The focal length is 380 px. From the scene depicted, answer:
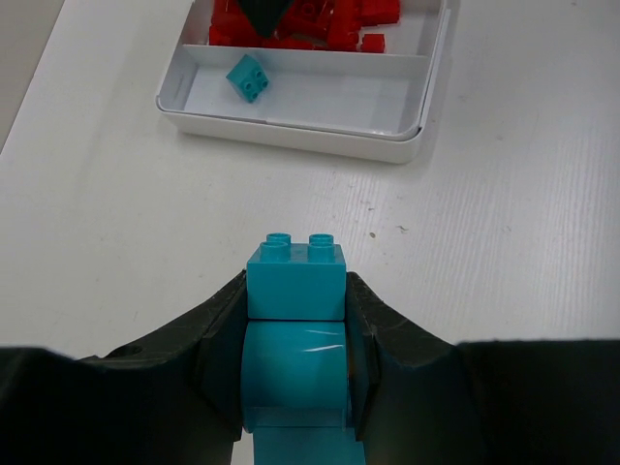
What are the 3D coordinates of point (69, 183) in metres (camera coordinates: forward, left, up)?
(0.442, 0.287, 0.064)

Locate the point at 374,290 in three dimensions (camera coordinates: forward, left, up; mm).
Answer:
(336, -54, -46)

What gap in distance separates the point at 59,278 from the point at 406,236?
375 millimetres

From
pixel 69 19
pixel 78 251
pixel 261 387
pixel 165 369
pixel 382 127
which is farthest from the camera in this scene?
pixel 69 19

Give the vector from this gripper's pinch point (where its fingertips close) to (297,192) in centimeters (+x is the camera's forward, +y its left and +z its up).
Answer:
(22.4, 0.9, 6.1)

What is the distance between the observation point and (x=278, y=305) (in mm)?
123

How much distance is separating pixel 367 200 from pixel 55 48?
0.470 m

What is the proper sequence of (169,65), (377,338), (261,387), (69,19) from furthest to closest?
(69,19)
(169,65)
(261,387)
(377,338)

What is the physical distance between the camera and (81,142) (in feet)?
1.482

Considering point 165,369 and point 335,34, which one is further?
point 335,34

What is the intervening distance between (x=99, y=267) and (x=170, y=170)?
13.1 centimetres

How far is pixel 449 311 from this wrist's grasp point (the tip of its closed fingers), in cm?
21.2

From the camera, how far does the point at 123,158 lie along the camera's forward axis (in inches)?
17.00

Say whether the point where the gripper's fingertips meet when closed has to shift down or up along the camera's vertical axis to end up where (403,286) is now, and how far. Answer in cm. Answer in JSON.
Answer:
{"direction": "down", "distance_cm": 2.6}

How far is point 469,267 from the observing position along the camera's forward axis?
322 millimetres

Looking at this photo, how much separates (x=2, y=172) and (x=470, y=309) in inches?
22.11

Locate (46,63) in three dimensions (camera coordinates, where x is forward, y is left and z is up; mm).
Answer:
(496, 351, 230)

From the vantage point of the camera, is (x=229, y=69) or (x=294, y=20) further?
(x=229, y=69)

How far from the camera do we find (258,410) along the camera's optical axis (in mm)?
114

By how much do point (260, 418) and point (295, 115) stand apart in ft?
1.061

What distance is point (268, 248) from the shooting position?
0.419 ft

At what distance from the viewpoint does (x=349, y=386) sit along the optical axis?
0.112 metres

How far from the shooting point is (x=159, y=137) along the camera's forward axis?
42.7cm

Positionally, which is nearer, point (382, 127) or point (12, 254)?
point (382, 127)

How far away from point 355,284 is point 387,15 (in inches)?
13.87

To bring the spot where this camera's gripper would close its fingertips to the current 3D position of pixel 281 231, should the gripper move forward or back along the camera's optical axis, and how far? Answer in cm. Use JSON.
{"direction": "forward", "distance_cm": 21.8}

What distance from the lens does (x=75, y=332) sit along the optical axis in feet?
1.299
